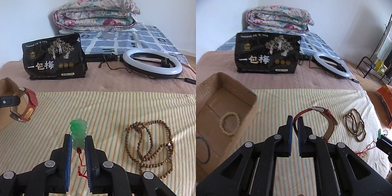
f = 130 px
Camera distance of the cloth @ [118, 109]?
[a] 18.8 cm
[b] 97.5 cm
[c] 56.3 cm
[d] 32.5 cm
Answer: d
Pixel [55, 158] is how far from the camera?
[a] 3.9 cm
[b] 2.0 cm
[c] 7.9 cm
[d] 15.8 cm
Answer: c
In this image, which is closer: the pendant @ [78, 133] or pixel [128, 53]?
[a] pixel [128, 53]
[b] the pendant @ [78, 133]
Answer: b
